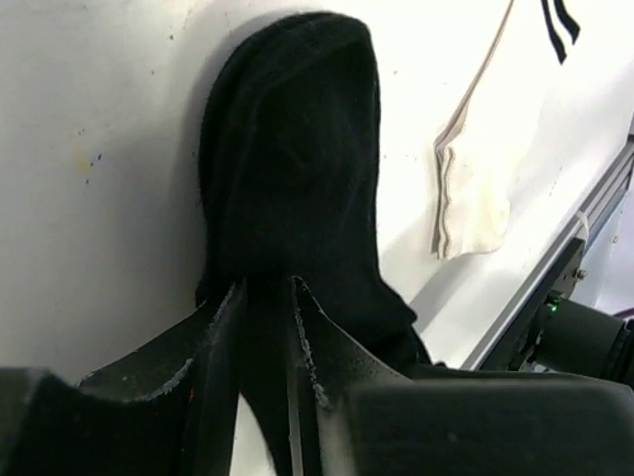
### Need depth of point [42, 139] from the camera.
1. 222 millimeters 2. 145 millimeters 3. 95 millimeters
3

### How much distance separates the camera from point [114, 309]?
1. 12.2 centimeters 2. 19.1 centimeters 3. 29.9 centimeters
1

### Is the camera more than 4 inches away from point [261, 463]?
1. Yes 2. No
1

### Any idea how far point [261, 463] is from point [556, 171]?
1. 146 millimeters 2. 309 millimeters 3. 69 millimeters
2

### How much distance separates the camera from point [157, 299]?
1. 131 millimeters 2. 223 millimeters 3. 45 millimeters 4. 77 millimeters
1

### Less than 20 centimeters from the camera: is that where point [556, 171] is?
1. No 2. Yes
1

